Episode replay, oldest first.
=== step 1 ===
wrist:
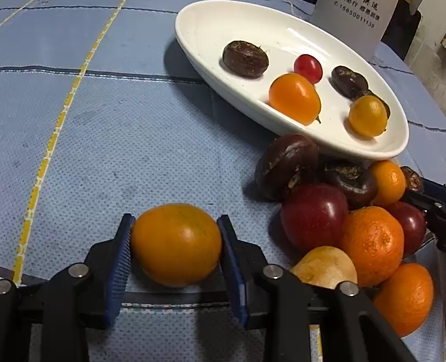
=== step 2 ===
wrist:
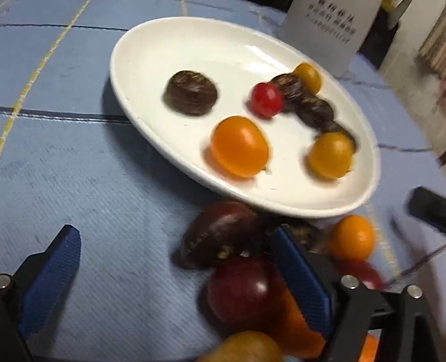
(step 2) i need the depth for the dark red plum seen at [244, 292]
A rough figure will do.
4 in
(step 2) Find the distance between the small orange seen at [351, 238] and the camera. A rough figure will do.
6 in
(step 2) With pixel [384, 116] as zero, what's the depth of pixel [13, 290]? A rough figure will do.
-13 in
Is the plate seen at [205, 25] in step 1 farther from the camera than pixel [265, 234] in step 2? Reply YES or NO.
YES
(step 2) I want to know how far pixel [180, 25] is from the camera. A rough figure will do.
10 in
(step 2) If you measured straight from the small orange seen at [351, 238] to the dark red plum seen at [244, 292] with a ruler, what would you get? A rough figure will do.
4 in
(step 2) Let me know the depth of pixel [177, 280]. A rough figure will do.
5 in
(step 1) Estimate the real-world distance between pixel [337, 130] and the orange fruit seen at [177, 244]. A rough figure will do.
7 in
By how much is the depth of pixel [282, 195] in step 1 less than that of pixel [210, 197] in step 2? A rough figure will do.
1 in
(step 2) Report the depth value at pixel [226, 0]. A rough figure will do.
18 in
